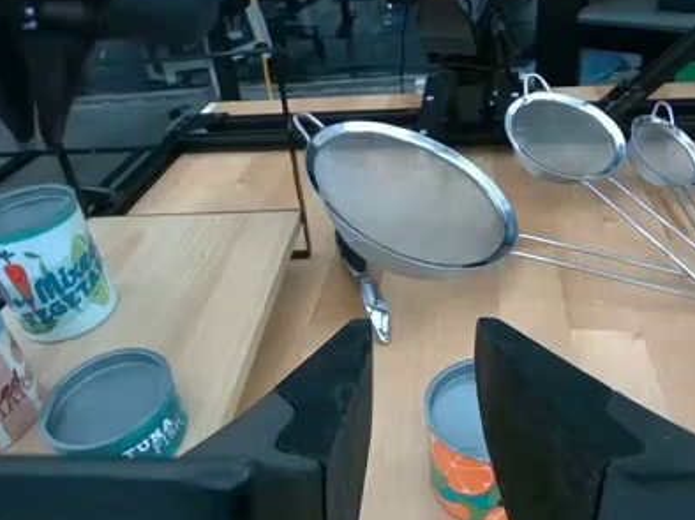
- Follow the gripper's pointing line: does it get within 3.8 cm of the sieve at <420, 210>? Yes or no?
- No
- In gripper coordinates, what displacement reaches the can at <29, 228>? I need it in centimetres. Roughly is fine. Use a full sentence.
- In the end effector's frame, the offset from the fingertips to the can at <29, 228> is 21 cm left, 5 cm down and 22 cm forward.
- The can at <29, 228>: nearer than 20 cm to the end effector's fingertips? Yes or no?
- No
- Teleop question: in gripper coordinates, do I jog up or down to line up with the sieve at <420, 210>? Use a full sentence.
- In the gripper frame, the vertical direction toward the sieve at <420, 210> is down.
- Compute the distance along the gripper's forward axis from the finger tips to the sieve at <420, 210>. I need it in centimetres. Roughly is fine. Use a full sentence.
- Ignoring sideways offset, the sieve at <420, 210> is ahead of the fingertips along the tool axis by 37 cm.
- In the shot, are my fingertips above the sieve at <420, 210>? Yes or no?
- No.
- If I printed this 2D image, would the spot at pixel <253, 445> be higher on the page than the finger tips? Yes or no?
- No.
